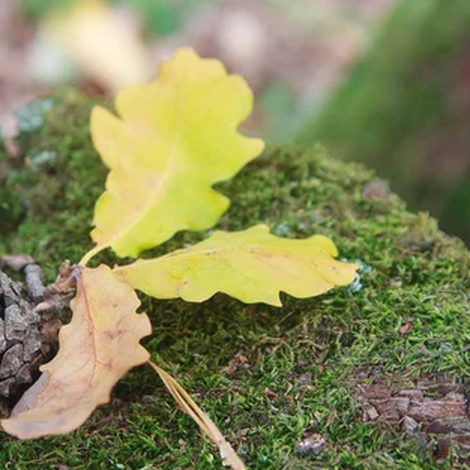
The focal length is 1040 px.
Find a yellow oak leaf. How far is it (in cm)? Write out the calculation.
Pixel: (241, 268)
Edges: (117, 274), (352, 265)
Size in pixels = √((352 - 117)² + (274 - 265)²) = 235 px
True size ≈ 5.4 cm
Depth = focal length · true size / size in pixels = 1040 · 5.4 / 235 = 23.9 cm
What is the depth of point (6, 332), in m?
0.232
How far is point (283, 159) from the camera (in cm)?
28.6
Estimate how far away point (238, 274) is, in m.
0.238
